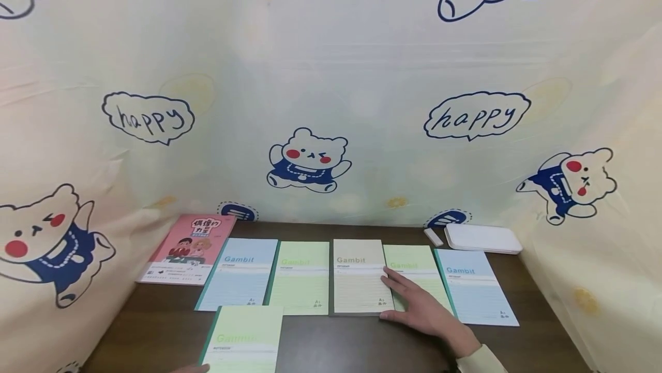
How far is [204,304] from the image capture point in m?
0.55

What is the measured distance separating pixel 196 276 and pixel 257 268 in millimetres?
147

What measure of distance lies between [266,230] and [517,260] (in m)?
0.74

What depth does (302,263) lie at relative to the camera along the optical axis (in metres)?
0.65

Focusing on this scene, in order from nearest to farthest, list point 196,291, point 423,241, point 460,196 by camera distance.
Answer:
point 196,291 < point 460,196 < point 423,241

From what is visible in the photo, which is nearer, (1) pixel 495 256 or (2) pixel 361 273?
(2) pixel 361 273

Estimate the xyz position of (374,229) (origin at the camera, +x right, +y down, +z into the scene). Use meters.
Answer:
(0.106, 0.150, 0.761)

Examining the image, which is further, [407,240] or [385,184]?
[407,240]

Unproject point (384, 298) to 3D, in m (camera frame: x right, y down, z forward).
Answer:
(0.103, 0.291, 0.568)

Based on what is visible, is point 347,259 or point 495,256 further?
point 495,256

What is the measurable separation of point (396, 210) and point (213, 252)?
52.2cm

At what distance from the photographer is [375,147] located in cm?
51.2

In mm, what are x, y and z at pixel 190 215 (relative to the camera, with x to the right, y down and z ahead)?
(-468, 101, 760)

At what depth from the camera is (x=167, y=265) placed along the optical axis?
0.63m

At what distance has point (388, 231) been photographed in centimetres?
75.9

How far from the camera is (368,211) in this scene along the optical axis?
69.2 cm

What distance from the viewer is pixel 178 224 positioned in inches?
28.91

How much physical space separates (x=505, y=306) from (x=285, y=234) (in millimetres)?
600

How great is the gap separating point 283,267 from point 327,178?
28.5 cm

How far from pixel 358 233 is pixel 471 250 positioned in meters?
0.33

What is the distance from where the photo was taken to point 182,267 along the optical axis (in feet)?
2.05

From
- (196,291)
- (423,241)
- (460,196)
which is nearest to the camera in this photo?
(196,291)

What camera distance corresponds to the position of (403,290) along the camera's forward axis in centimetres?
55.1
